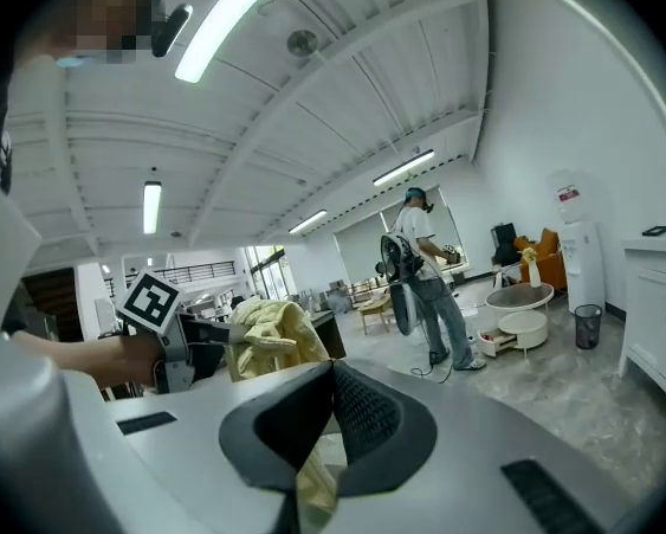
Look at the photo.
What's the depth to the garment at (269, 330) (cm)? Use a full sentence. The camera sees the garment at (269, 330) at a depth of 23.1 cm.
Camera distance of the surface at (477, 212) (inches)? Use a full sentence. Relative to the camera, the surface at (477, 212) sits at a depth of 126.4 in.
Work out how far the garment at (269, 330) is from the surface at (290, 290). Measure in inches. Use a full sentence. The segment joining the garment at (269, 330) and the surface at (290, 290) has a length of 191.2 in.
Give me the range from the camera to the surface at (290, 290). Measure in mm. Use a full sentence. From the viewpoint of this photo, the surface at (290, 290) is 4925 mm away.
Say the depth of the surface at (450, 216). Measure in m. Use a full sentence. Seen from the camera, the surface at (450, 216) lies at a depth of 3.613 m.
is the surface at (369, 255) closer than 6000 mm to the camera yes
